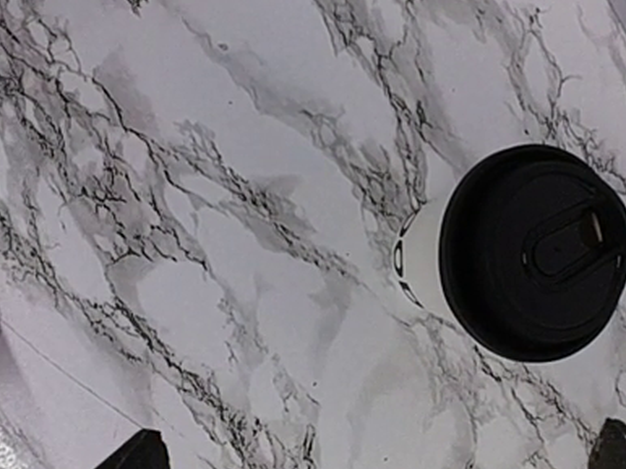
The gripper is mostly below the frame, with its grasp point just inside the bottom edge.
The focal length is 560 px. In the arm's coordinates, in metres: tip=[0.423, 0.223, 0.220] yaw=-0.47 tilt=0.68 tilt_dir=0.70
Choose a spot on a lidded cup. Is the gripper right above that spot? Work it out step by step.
Lidded cup: at (535, 255)
Where the gripper would land: (264, 340)
Offset right in the picture ≈ 0.088 m
Offset up in the picture ≈ 0.040 m
Picture right, in the arm's axes = (cos(yaw), sin(yaw)) = (cos(-0.47), sin(-0.47)) = (0.892, -0.453)
Picture up, in the arm's axes = (-sin(yaw), cos(yaw)) = (0.453, 0.892)
Move = offset right × picture right + offset up × picture up = 0.088 × (0.892, -0.453) + 0.040 × (0.453, 0.892) = (0.097, -0.004) m
Target = tip + move = (0.423, 0.223) + (0.097, -0.004) = (0.520, 0.219) m
Length of the move = √(0.097² + (-0.004)²) = 0.097 m
Lined up (within 0.02 m)? 0.097 ≥ 0.02, so no
